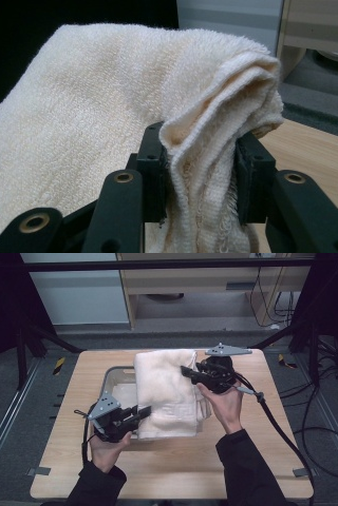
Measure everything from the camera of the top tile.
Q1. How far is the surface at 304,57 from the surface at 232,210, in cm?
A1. 201.8

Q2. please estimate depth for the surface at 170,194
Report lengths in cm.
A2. 8.1

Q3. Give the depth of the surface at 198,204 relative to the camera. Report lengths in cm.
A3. 7.9

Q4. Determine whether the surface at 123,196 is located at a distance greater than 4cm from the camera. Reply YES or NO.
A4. YES

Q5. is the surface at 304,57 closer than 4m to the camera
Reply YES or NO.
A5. YES

